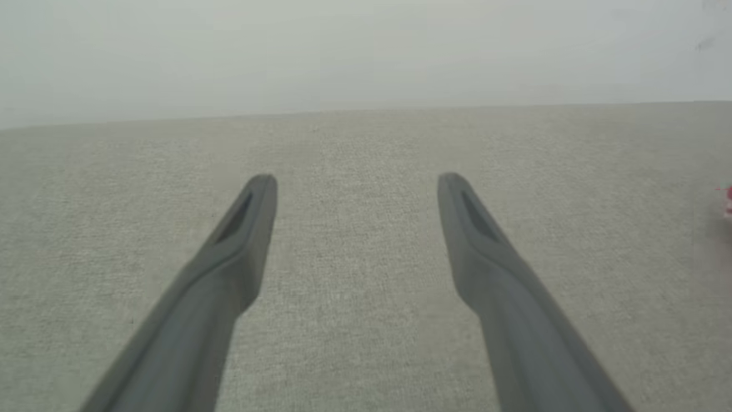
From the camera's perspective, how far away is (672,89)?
27.03 inches

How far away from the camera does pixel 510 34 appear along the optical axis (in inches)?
22.88

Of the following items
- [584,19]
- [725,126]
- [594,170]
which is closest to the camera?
[594,170]

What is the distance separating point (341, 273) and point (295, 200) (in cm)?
7.4

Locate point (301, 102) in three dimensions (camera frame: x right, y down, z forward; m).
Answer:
(-0.096, -0.157, 0.604)

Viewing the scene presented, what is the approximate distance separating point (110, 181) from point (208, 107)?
32.0cm

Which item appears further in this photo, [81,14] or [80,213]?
[81,14]

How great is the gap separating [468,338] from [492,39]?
1.666 ft

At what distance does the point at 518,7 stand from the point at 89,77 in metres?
0.61

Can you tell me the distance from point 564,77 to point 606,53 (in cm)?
7.6

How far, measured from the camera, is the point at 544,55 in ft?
2.00

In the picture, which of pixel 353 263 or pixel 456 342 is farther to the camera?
pixel 353 263

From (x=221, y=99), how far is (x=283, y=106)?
8.9 cm

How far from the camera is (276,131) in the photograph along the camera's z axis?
0.37 m

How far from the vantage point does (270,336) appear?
0.21 m

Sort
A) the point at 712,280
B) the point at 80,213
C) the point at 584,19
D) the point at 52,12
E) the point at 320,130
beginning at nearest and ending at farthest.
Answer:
the point at 712,280 → the point at 80,213 → the point at 320,130 → the point at 52,12 → the point at 584,19

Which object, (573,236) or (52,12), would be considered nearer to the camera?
(573,236)

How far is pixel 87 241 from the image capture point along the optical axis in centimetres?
25.1

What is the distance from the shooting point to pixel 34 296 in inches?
8.62

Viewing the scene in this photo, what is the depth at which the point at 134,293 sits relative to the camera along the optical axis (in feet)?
0.73

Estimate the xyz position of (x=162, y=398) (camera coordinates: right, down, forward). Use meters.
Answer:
(-0.029, 0.027, 0.061)

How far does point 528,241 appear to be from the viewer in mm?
262

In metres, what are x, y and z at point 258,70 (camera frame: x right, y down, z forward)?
(-0.152, -0.193, 0.565)
